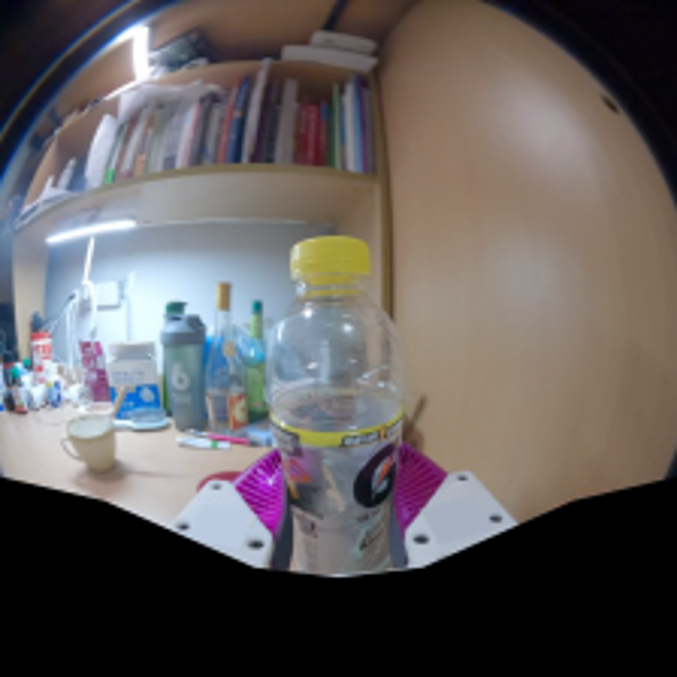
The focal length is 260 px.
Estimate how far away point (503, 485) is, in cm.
19.8
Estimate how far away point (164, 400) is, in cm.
48.3
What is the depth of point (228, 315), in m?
0.46
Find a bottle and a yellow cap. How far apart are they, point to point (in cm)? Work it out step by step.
Bottle: pixel (333, 370), depth ≈ 8.9 cm
Yellow cap: pixel (333, 255), depth ≈ 9.4 cm
Gap across the image ≈ 4.1 cm
Depth gap = 9.4 − 8.9 = 0.5 cm
Distance = √(gap across the image² + depth gap²) = √(4.1² + 0.5²) = 4.1 cm
